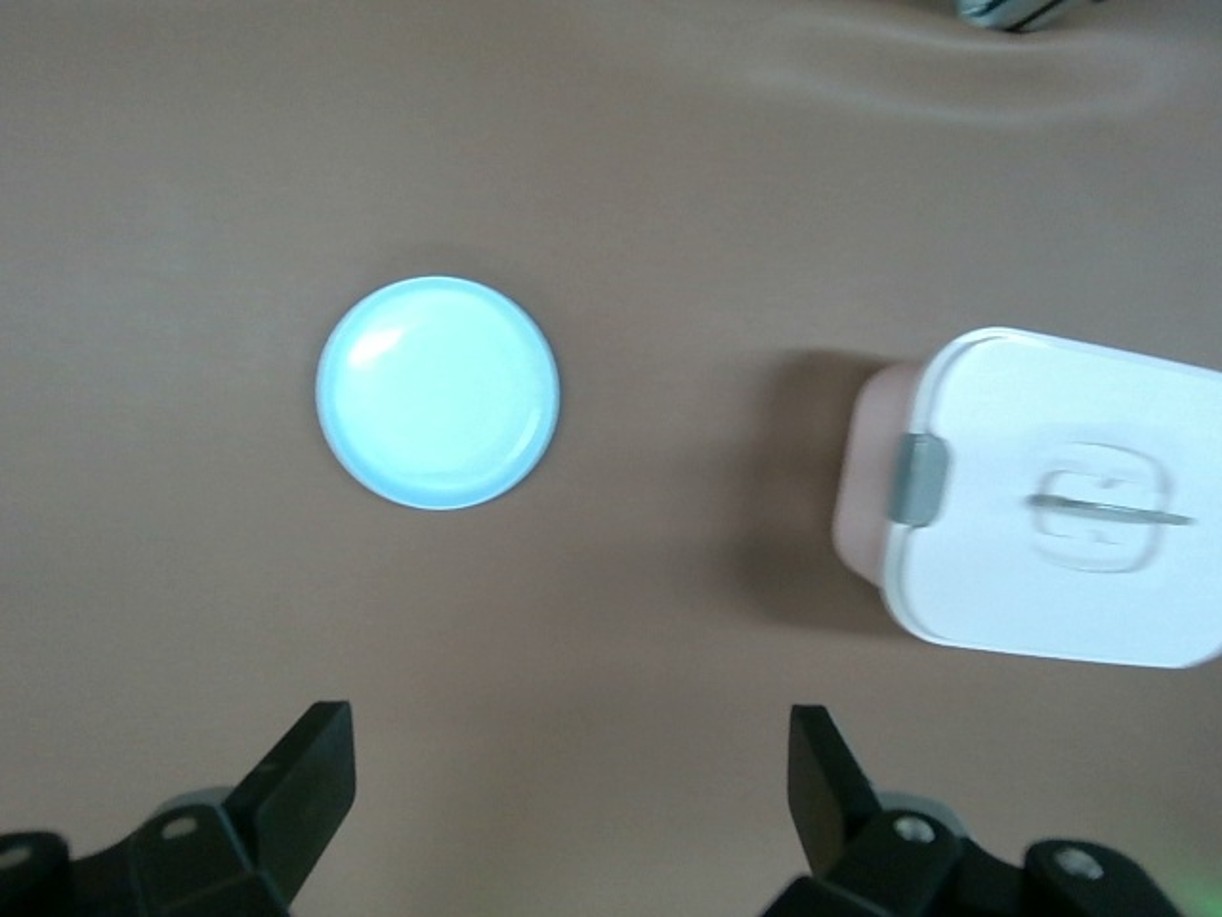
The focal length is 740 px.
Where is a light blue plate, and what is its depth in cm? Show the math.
Pixel: (440, 383)
Edges: (317, 393), (558, 393)
Span in pixels = 558 - 317 = 241 px
Actual span: about 19.0 cm
Depth = focal length * actual span / span in pixels = 740 * 19.0 / 241 = 58.3 cm
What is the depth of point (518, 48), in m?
0.591
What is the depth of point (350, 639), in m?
0.617
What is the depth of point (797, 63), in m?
0.635
